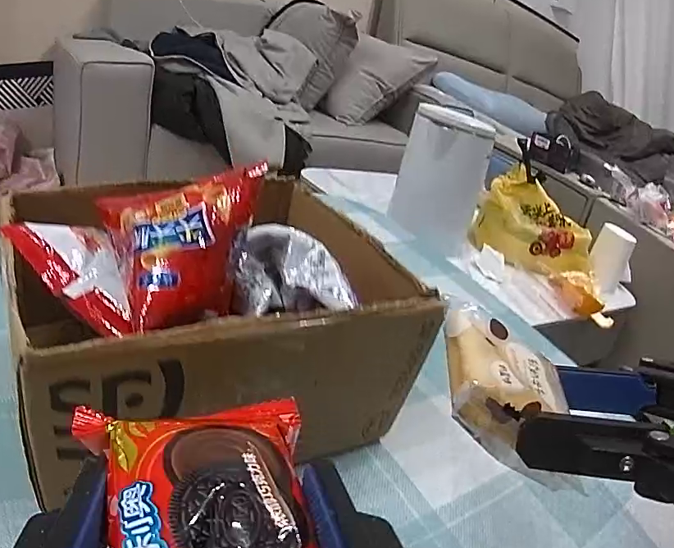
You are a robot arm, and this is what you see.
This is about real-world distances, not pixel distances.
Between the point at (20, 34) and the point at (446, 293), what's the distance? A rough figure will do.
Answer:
I get 2.2 m.
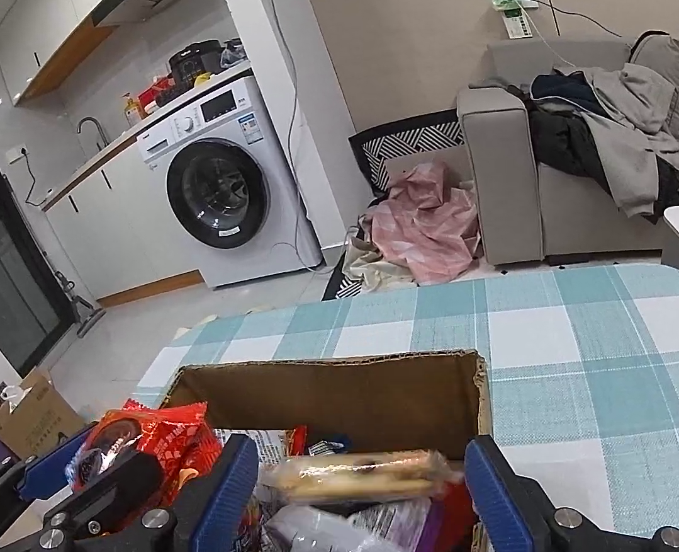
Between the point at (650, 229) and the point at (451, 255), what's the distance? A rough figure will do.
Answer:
I get 0.7 m.
